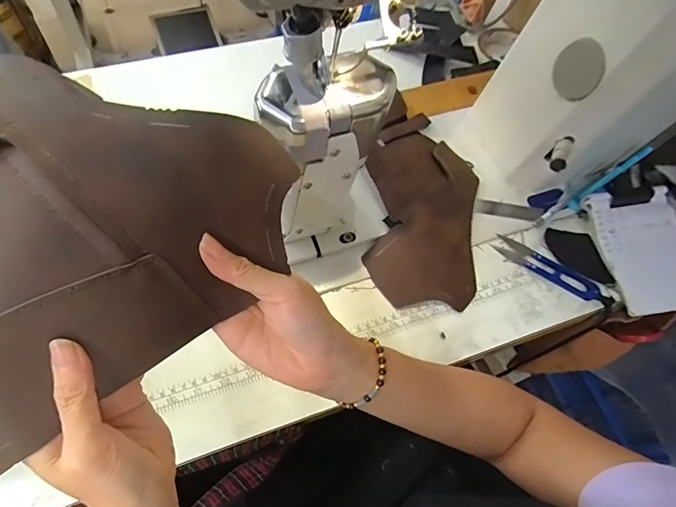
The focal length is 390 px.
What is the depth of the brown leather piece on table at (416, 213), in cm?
43.6
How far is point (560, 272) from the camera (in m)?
0.423
